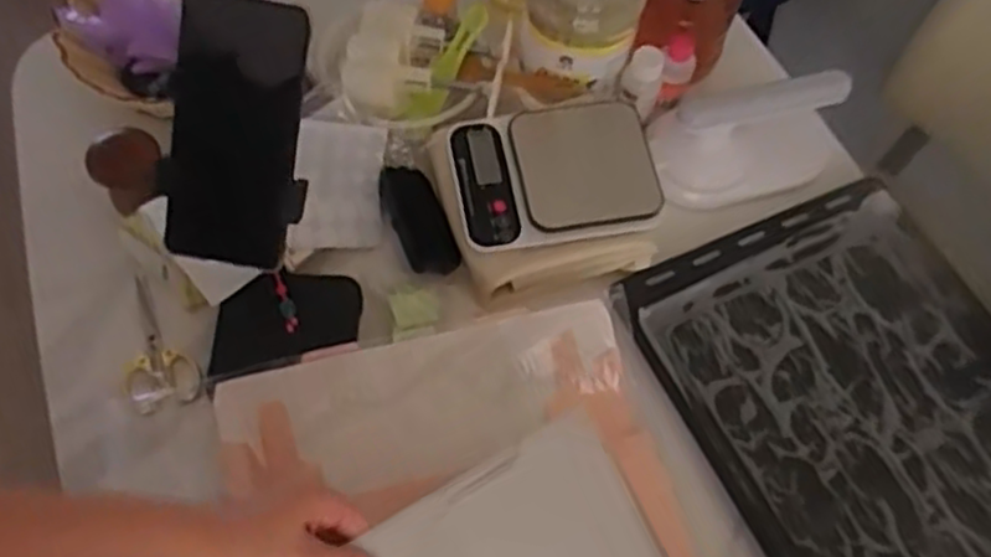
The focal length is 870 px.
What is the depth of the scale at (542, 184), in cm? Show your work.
Endpoints: (456, 195), (651, 156)
Real size ≈ 17.9 cm
Size in pixels = √((651 - 456)² + (195 - 156)²) = 199 px
Distance = focal length · real size / size in pixels = 870 · 17.9 / 199 = 78.3 cm
